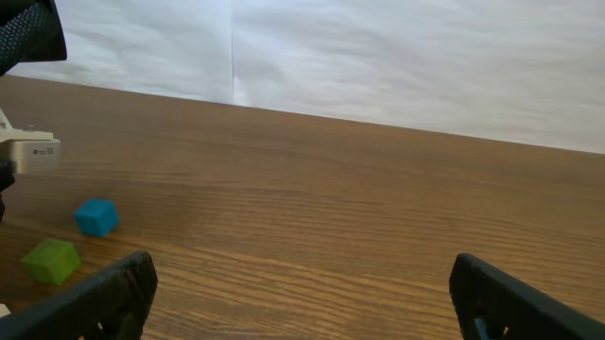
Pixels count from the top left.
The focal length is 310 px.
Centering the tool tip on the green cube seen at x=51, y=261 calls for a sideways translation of 21.2 cm to the left.
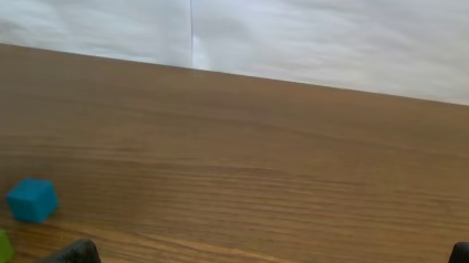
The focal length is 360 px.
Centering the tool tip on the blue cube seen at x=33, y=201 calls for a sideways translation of 21.0 cm to the left.
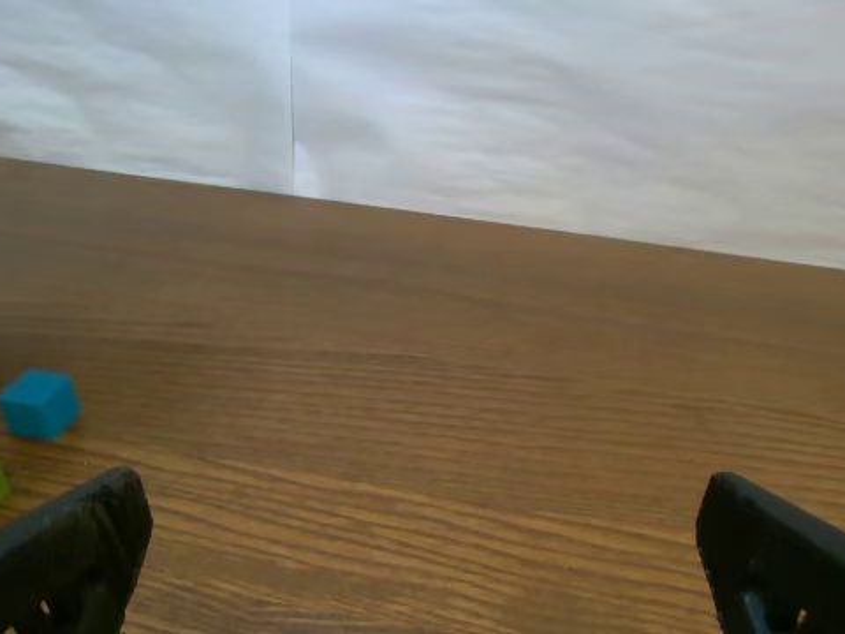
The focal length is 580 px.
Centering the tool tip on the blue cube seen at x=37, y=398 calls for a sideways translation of 21.4 cm to the left.
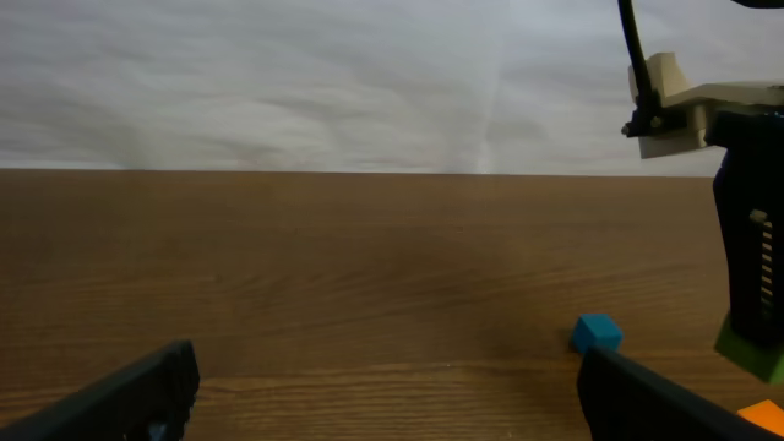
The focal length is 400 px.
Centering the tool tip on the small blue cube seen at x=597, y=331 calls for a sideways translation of 16.4 cm to the right.
